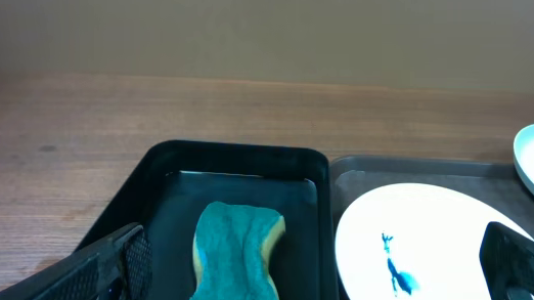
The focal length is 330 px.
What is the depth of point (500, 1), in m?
0.566
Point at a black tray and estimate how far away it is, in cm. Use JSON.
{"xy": [189, 174], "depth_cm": 36.3}
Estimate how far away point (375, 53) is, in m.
0.598
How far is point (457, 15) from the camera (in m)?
0.573
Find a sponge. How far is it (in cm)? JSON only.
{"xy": [239, 229], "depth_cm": 26.6}
